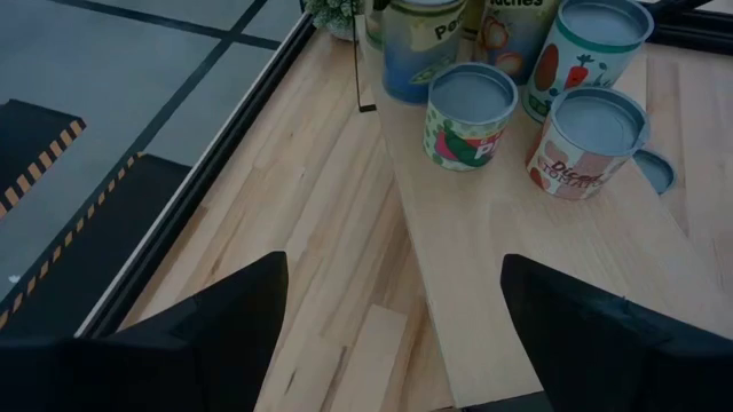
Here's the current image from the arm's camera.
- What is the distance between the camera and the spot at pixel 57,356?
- 1.4 in.
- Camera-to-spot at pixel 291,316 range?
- 15.8 in.
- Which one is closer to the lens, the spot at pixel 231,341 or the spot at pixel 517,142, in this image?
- The spot at pixel 231,341.
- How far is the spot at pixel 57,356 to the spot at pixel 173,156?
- 73.9 in.
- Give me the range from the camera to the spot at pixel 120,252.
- 55.8 in.
